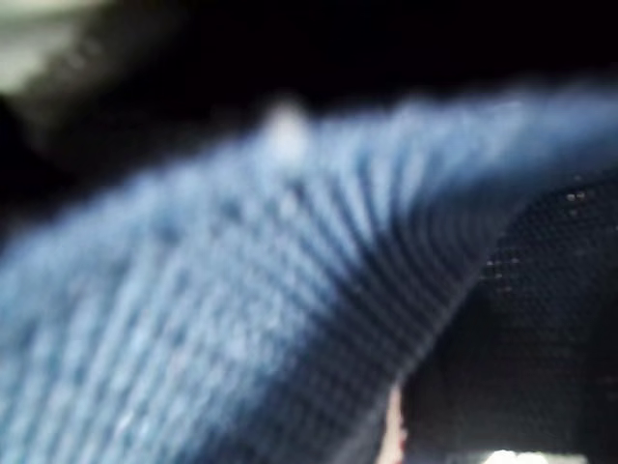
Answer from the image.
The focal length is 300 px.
Prompt: Is the spot at pixel (241,387) nearer to the point the photo was taken from than the spot at pixel (190,367)?
Response: No

Prompt: Work out how far the spot at pixel (190,279) is from the camera's viewpoint.
Response: Its depth is about 6.8cm.

Prompt: Using depth, how far is the spot at pixel (190,367) from the spot at pixel (241,387)?
Response: 2.7cm or so.

Prompt: The spot at pixel (184,255) is how far from the camera?
Response: Roughly 6.7cm.

Prompt: Find the distance between the spot at pixel (210,420) and the camera.
Response: About 8.8cm.

